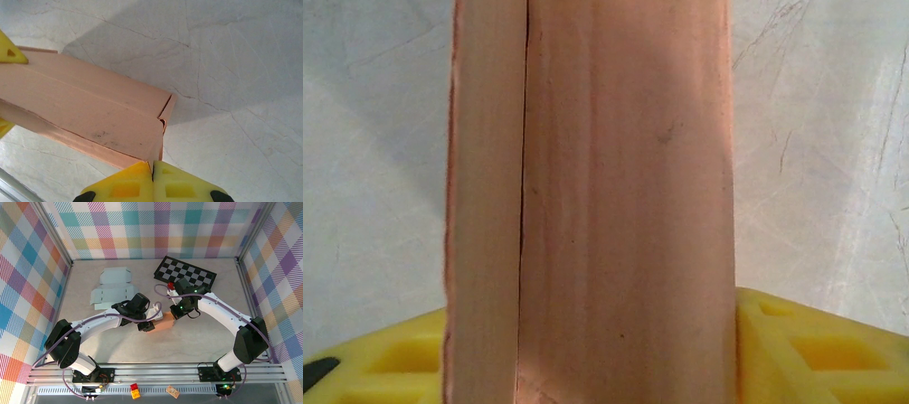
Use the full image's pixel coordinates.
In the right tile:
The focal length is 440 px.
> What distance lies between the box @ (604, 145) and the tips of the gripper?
Distance is 0.038 m.
